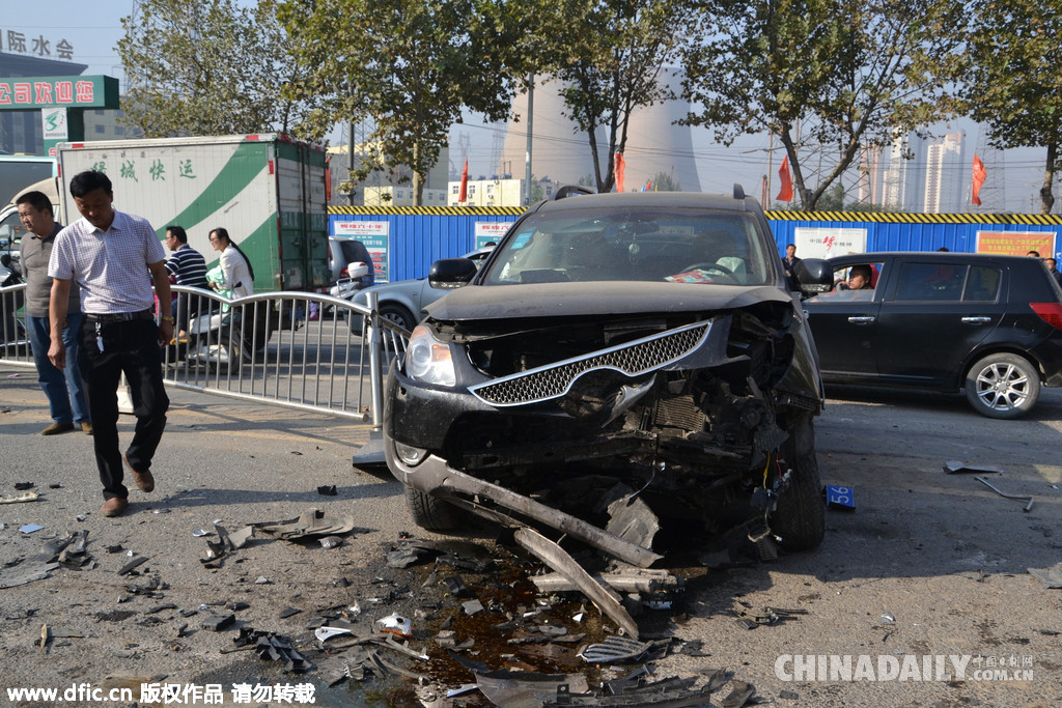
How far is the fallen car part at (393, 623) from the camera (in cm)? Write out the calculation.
Opposite edges: (375, 623), (412, 630)
Physical size: about 15.3 cm
Size in pixels = sqrt((412 - 375)^2 + (630 - 623)^2) = 38 px
Focal length: about 890 px
Distance from the camera = focal length * physical size / size in pixels = 890 * 15.3 / 38 = 358.3 cm
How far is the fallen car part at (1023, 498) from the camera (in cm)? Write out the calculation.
Opposite edges: (974, 478), (1034, 502)
Physical size: about 41.7 cm
Size in pixels = sqrt((1034 - 974)^2 + (502 - 478)^2) = 65 px
Distance from the camera = focal length * physical size / size in pixels = 890 * 41.7 / 65 = 571.0 cm
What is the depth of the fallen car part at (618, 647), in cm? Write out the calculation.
Opposite edges: (577, 654), (651, 644)
Physical size: about 28.4 cm
Size in pixels = sqrt((651 - 577)^2 + (654 - 644)^2) = 75 px
Distance from the camera = focal length * physical size / size in pixels = 890 * 28.4 / 75 = 337.0 cm
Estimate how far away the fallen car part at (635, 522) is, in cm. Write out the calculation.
Opposite edges: (607, 507), (659, 530)
Physical size: about 23.5 cm
Size in pixels = sqrt((659 - 607)^2 + (530 - 507)^2) = 57 px
Distance from the camera = focal length * physical size / size in pixels = 890 * 23.5 / 57 = 366.9 cm
